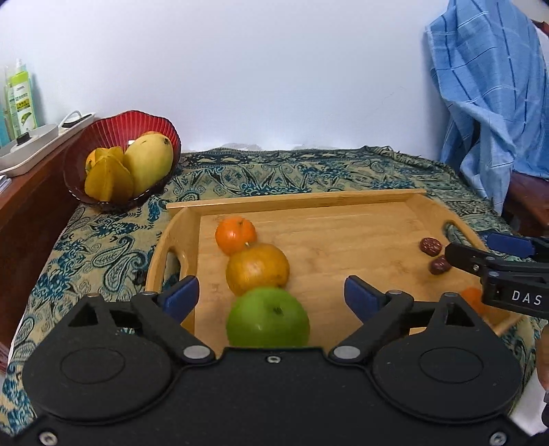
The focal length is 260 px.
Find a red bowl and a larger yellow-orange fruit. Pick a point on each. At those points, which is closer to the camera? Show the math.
Red bowl: pixel (103, 130), depth ≈ 41.0 cm
Larger yellow-orange fruit: pixel (257, 268), depth ≈ 20.0 cm
Comparison: 20.0 < 41.0
Answer: larger yellow-orange fruit
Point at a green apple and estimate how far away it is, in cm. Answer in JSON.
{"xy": [268, 317], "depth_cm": 15.6}
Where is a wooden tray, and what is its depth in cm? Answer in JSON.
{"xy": [343, 199], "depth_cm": 34.5}
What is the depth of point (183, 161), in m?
0.50
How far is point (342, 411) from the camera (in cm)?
4.0
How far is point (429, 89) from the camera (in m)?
0.59
